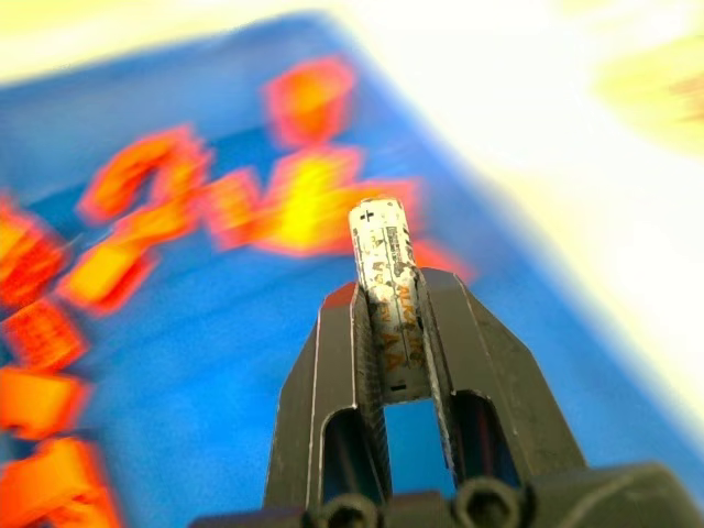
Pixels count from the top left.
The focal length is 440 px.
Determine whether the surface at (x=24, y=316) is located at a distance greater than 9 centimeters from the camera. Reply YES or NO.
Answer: YES
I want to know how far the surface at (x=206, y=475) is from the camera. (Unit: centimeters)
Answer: 15.8 centimeters
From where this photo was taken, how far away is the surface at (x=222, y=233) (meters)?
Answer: 0.207 meters
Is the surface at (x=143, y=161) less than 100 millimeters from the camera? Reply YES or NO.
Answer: NO
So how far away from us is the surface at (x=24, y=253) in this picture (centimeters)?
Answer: 18.7 centimeters
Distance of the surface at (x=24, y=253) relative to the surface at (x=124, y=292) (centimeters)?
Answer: 4.6 centimeters
